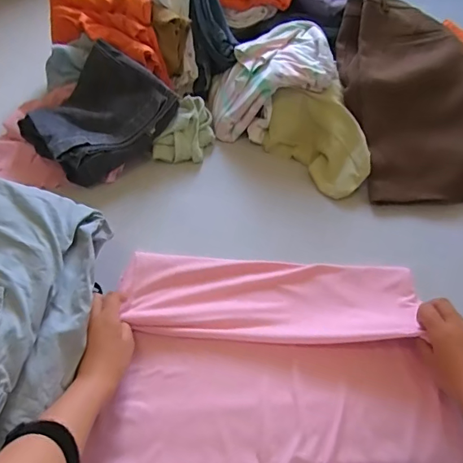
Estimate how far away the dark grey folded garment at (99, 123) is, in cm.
74.5
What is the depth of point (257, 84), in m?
0.729
